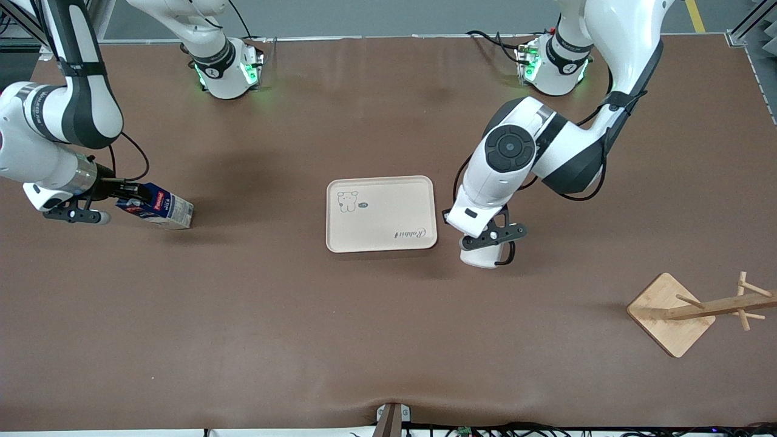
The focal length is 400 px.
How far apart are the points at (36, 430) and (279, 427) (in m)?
0.592
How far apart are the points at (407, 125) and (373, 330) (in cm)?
61.7
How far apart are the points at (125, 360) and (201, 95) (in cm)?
80.7
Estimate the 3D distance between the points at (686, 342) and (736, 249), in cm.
31.4
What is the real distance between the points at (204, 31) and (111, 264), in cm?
68.2
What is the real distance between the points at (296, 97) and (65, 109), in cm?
70.8
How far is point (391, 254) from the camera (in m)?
1.095
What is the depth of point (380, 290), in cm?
106.3
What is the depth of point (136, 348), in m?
1.024
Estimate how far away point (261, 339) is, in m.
1.024
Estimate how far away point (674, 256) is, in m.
1.079
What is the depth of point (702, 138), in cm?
121.3
